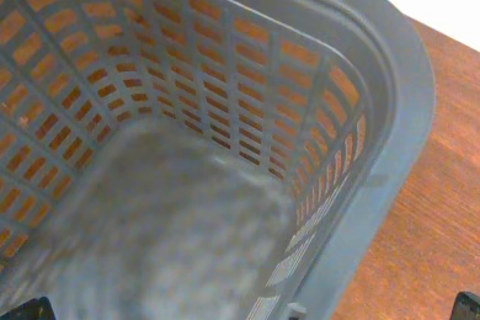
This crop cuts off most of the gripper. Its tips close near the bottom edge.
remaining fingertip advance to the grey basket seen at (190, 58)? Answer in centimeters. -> The grey basket seen at (190, 58): 27.7 cm.
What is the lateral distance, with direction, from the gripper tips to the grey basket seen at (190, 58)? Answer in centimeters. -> 5.7 cm to the left or so.
